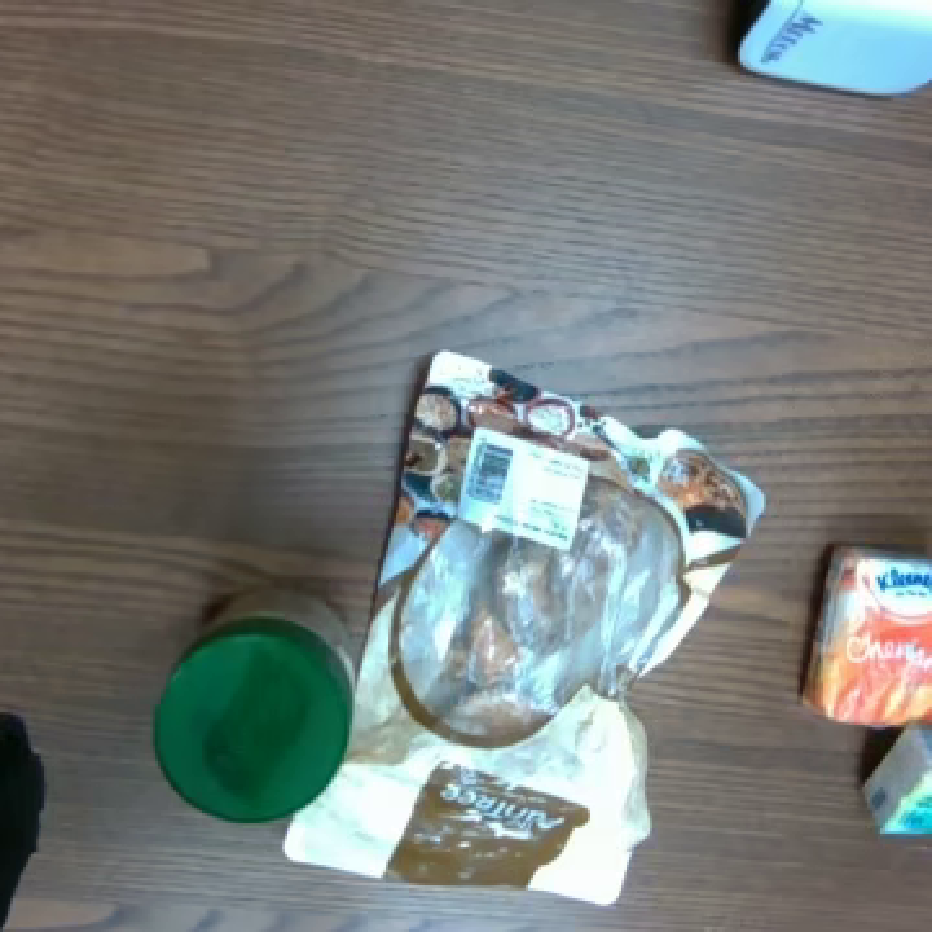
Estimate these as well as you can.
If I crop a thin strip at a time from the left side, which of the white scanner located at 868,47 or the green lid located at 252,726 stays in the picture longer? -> the white scanner
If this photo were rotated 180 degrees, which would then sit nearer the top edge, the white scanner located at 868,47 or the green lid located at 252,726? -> the green lid
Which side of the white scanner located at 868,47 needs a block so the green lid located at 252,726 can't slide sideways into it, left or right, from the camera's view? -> left
